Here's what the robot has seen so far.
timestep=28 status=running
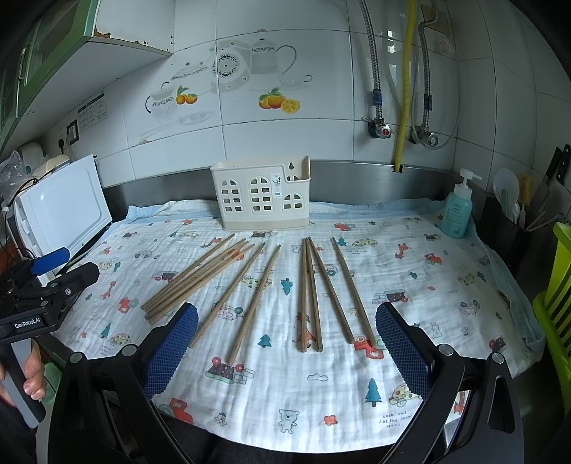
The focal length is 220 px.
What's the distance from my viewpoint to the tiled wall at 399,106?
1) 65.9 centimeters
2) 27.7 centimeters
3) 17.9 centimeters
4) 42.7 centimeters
4)
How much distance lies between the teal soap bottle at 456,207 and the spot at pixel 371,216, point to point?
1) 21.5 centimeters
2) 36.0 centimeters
1)
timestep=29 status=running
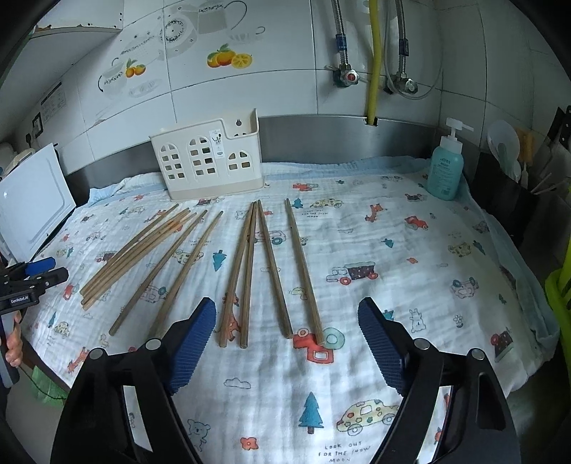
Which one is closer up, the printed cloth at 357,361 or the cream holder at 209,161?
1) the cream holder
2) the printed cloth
2)
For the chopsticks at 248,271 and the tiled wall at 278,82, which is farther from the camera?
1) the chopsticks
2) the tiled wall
2)
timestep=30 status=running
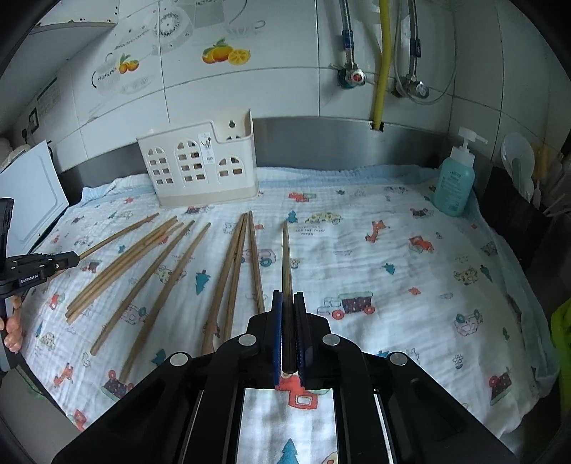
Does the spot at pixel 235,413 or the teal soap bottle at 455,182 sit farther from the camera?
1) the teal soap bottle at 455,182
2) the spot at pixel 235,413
1)
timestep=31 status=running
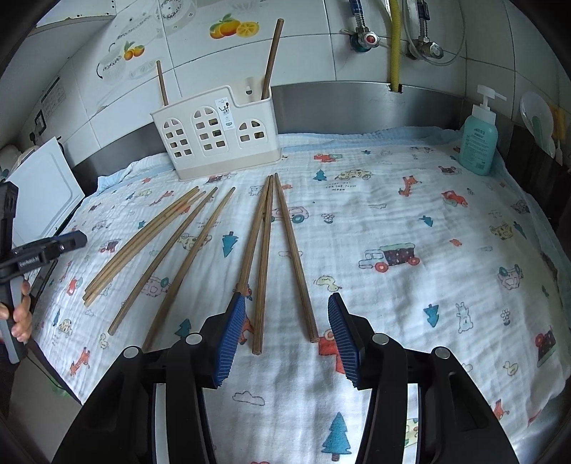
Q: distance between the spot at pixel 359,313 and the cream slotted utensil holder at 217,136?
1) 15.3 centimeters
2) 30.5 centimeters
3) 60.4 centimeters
2)
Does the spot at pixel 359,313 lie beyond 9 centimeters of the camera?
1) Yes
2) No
1)
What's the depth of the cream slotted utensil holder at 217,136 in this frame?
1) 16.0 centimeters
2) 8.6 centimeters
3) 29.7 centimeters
3)
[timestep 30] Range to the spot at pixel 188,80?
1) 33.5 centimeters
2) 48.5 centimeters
1)
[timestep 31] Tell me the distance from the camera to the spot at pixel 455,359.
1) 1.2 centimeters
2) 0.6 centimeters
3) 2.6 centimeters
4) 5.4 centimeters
4)
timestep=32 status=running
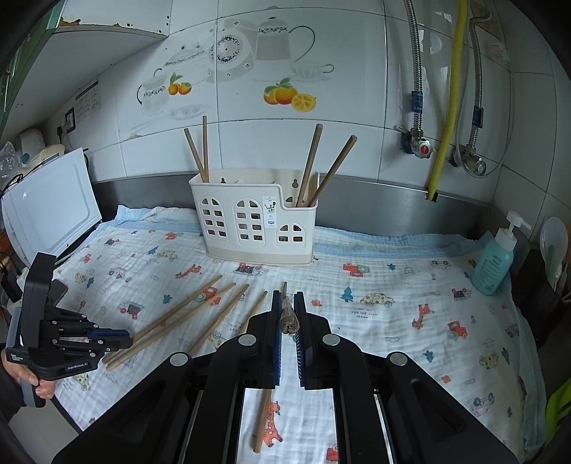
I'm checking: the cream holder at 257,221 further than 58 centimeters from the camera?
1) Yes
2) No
2)
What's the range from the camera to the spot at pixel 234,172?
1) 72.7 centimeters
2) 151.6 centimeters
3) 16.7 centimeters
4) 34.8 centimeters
4)
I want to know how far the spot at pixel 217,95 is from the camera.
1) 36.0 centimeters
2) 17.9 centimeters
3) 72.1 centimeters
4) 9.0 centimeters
1)
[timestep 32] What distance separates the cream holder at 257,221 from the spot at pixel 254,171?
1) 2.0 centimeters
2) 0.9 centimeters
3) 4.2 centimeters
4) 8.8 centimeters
4)
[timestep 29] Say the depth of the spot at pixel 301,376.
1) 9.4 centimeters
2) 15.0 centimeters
2)
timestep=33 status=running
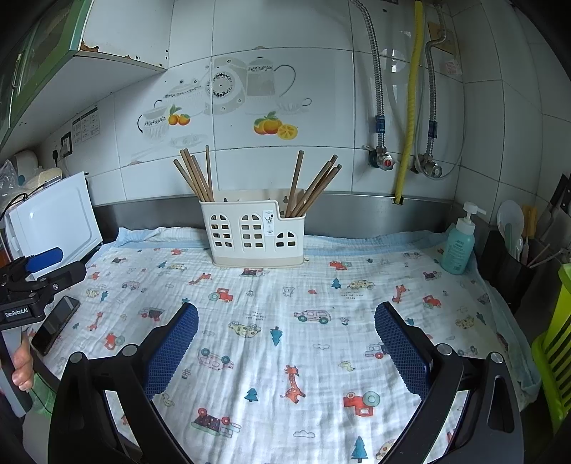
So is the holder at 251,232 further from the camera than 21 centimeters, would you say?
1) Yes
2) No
1)
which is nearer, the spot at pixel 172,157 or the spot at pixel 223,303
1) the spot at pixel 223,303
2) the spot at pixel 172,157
1)
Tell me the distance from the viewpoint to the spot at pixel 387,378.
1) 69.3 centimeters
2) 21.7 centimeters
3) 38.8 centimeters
2)
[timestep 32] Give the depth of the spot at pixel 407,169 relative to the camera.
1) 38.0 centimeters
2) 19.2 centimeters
1)
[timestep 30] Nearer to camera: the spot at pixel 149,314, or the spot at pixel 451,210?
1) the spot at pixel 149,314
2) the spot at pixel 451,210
1)
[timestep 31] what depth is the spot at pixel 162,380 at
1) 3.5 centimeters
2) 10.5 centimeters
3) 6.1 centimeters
3)
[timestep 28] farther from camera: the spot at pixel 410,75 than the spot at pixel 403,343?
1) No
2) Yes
2)
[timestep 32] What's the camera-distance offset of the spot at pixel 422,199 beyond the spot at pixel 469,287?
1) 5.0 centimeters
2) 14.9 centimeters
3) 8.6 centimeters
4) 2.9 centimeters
3)
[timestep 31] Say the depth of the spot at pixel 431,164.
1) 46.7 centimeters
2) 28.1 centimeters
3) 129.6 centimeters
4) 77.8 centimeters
2)
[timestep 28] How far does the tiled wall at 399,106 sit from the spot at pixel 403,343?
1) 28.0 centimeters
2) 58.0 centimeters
2)
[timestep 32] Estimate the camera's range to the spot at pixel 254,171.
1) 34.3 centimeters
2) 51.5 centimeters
1)
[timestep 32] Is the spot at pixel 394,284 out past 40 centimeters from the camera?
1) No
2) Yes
1)
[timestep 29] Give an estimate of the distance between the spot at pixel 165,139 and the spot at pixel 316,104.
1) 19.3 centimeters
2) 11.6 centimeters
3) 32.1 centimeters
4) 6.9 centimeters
3)
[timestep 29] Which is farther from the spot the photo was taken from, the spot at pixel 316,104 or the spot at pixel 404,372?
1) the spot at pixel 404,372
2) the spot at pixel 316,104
2)
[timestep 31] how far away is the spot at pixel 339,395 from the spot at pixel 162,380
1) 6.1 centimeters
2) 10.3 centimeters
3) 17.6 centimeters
2)
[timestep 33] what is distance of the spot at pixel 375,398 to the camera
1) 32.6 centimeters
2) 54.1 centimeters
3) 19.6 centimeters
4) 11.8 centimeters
3)
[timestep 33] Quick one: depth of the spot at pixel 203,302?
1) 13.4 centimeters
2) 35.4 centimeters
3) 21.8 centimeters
2)
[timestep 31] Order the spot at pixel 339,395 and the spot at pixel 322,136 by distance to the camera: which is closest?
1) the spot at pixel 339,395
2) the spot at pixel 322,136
1)
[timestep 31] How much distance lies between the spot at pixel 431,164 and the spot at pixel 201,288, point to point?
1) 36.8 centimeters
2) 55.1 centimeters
1)
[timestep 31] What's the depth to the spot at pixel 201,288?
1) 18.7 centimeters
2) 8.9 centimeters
1)
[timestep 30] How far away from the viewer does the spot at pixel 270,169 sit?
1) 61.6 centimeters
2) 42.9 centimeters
2)
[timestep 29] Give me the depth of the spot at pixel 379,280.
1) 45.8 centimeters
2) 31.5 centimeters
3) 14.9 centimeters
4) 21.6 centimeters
4)
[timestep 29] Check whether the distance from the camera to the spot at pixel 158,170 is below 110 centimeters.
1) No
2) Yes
2)
